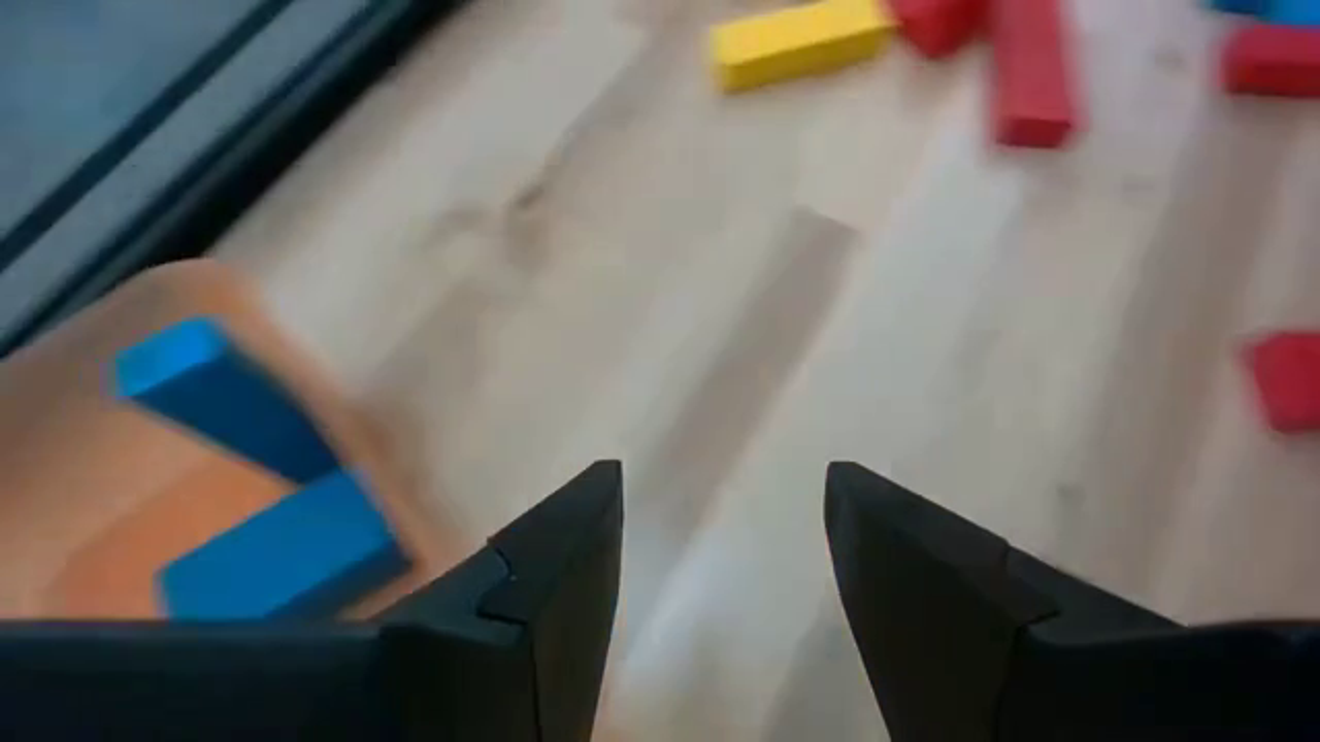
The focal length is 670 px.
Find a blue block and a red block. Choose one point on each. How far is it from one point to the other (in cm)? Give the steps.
Blue block: pixel (186, 372), depth ≈ 16.1 cm
Red block: pixel (1034, 99), depth ≈ 26.2 cm
Gap across the image ≈ 28.3 cm
Depth gap = 26.2 − 16.1 = 10.1 cm
Total distance = √(gap across the image² + depth gap²) = √(28.3² + 10.1²) = 30.0 cm
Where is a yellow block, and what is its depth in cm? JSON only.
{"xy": [809, 40], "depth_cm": 28.0}
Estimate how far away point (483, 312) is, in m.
0.253
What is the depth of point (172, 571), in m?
0.185
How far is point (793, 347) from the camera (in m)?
0.240
